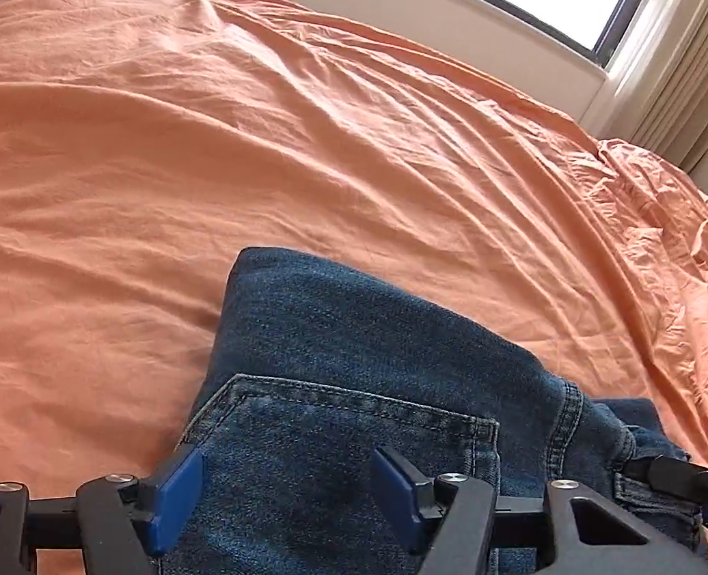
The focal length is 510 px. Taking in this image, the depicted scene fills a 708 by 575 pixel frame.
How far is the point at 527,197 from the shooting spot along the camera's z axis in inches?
23.45

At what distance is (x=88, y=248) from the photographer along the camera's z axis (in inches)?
10.36

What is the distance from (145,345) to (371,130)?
0.39m

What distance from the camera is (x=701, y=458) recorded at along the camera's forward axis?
38.0 centimetres

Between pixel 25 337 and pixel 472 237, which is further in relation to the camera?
pixel 472 237

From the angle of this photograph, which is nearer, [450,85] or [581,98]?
[450,85]

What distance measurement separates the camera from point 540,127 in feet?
2.77

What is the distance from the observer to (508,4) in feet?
5.10

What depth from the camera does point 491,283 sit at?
1.373 feet

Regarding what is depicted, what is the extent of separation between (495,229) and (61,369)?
0.41 meters

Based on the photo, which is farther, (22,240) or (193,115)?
(193,115)

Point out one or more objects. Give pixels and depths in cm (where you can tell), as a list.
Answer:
- folded jeans (352,397)
- stitched back pocket (352,445)
- wrinkled orange sheet (78,186): 29.6 cm

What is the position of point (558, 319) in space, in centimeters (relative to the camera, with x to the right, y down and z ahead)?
(18.2, 2.5, 42.6)

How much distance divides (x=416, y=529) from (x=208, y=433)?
86 mm

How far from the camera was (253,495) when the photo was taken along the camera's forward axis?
5.78 inches

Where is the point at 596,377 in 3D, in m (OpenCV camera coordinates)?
(0.206, 0.071, 0.391)

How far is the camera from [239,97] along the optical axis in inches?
17.58

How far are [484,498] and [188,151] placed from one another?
13.33 inches
